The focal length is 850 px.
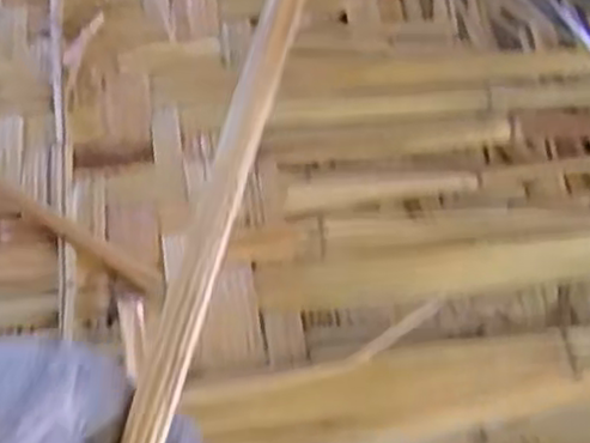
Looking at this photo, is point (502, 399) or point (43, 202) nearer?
point (502, 399)

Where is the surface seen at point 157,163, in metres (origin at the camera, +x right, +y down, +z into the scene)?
(-0.083, -0.035, 0.507)

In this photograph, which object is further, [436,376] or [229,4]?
[229,4]

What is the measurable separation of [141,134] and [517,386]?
25.8 centimetres

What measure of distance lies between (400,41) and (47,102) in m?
0.232

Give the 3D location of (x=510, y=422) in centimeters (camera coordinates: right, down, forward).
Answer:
(10.8, 10.0, 42.9)

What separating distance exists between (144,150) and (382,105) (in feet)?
0.485

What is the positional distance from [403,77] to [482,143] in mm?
64

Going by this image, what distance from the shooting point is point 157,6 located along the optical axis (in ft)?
1.806

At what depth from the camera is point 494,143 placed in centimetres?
52.0

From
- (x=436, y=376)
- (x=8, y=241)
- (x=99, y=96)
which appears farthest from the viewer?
(x=99, y=96)

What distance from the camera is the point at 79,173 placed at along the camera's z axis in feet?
1.640

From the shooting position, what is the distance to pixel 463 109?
0.527 meters

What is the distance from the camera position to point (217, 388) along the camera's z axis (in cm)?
42.4

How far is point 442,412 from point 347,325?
69 mm

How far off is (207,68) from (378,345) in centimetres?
21.4

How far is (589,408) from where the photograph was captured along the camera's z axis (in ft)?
1.426

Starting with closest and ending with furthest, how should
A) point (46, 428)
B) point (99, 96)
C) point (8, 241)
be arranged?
point (46, 428), point (8, 241), point (99, 96)

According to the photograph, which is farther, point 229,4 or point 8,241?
point 229,4

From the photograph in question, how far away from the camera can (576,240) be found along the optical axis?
19.16 inches

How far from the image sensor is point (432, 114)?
52.4 centimetres

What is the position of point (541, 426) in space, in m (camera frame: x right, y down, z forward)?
(0.123, 0.103, 0.430)

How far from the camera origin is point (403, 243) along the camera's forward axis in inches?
19.01
